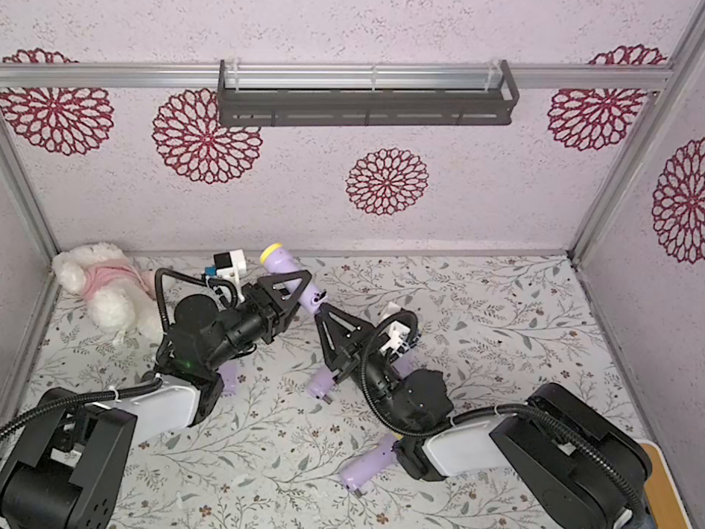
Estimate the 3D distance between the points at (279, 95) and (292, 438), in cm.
58.8
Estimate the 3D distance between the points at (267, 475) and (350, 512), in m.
0.147
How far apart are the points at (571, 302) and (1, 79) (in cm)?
115.1
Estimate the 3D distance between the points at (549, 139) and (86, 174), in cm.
91.0
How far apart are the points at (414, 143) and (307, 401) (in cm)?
53.6
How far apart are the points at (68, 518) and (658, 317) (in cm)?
104.1
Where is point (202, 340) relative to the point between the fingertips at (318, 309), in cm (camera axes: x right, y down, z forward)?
-15.2, 3.9, -12.0
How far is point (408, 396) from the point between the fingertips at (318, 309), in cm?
19.8
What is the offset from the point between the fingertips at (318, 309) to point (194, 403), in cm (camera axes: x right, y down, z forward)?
-16.0, 11.6, -13.4
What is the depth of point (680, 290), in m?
0.959
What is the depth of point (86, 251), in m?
1.101
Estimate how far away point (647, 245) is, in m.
1.053
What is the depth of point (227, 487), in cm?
90.1
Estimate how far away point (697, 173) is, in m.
0.927
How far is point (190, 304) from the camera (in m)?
0.707
